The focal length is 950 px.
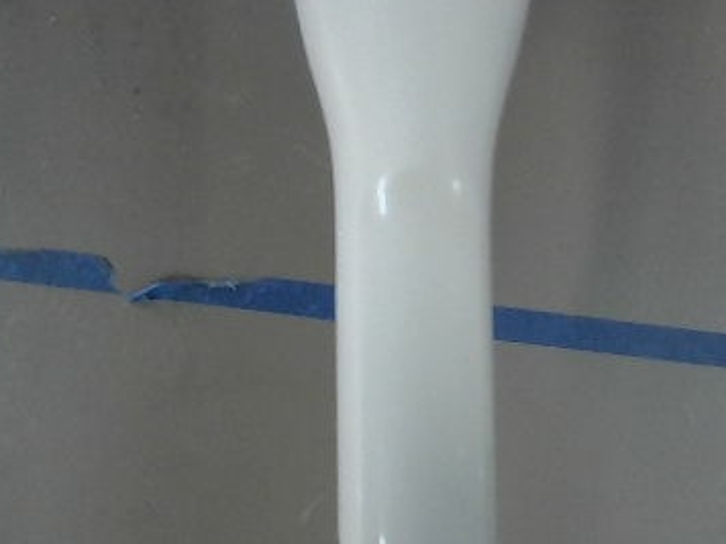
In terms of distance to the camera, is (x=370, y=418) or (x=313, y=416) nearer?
(x=370, y=418)

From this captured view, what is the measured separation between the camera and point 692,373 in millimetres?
272

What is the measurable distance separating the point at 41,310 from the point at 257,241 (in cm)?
6.0

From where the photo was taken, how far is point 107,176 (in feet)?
0.795

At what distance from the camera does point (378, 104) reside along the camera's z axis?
121 millimetres

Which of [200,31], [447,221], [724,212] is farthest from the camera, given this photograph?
[724,212]

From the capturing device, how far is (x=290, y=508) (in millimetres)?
271

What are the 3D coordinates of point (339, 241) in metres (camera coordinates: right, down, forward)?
(-0.003, -0.004, 0.128)

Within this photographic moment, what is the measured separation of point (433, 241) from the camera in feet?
0.398

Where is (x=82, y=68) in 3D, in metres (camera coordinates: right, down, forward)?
(-0.069, -0.051, 0.235)

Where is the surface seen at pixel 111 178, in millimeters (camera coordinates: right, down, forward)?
(-65, -24, 242)

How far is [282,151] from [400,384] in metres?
0.132

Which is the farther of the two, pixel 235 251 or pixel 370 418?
pixel 235 251

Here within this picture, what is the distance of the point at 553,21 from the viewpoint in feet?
0.796

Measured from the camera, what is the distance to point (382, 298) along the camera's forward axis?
0.123 m

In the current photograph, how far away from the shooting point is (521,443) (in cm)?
27.2

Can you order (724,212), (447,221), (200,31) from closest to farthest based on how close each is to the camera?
(447,221) < (200,31) < (724,212)

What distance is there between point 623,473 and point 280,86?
14.9 cm

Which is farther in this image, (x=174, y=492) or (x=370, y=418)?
(x=174, y=492)

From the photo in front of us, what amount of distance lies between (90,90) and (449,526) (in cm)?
15.8

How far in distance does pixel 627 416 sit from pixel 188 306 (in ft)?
0.422

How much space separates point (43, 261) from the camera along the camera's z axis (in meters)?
0.246

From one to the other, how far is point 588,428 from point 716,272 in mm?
57
